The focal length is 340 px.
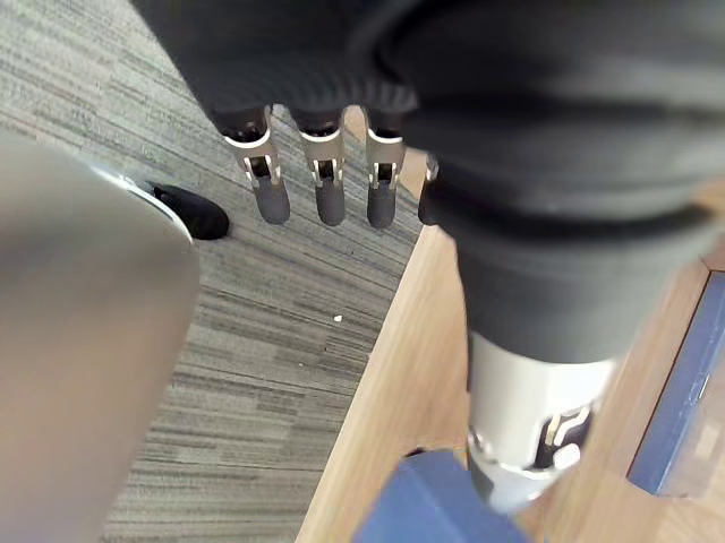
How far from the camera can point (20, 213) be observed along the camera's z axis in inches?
4.03

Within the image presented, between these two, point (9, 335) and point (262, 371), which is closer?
point (9, 335)

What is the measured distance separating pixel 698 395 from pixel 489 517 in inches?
18.44

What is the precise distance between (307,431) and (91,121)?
648 millimetres

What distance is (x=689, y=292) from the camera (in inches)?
16.68

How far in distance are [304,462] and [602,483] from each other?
556 mm

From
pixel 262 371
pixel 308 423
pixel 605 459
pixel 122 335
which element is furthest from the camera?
pixel 308 423

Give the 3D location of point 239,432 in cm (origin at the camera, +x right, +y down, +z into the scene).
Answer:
(-25.3, 28.9, 65.5)

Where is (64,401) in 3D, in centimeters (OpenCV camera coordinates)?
(-10.0, 3.9, 11.1)

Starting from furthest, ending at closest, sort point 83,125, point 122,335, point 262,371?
point 262,371 > point 83,125 > point 122,335

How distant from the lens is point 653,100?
0.103ft

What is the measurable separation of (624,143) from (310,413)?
766mm

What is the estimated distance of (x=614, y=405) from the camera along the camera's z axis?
1.246 ft

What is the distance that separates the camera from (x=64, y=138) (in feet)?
1.519

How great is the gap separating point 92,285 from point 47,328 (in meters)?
0.020

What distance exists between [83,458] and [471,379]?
5.49 inches

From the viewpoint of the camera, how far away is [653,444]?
1.440 ft

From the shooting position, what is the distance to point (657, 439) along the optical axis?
43.7cm

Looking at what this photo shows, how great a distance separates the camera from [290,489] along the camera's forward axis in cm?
73.2

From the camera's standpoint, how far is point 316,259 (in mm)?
669

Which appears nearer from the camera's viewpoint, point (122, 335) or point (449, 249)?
point (122, 335)

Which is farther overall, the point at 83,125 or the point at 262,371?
the point at 262,371

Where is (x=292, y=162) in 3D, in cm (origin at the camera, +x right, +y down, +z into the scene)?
(-14.3, -21.4, 61.6)
